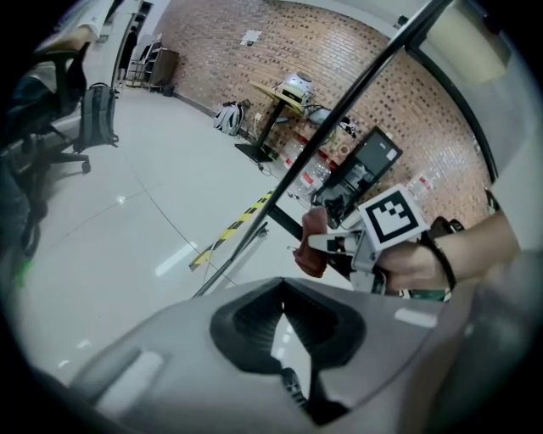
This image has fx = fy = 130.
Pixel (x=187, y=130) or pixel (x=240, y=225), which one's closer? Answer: Pixel (x=240, y=225).
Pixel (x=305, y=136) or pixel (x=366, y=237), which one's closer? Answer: Pixel (x=366, y=237).
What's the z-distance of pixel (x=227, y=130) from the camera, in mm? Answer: 1419 millimeters.
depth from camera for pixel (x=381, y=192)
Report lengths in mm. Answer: 1382 millimeters.
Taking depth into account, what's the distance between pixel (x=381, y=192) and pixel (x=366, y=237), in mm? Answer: 1746 millimeters.
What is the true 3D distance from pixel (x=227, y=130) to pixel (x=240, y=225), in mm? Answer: 1442 millimeters.
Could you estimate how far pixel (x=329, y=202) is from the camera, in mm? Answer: 1303 millimeters.
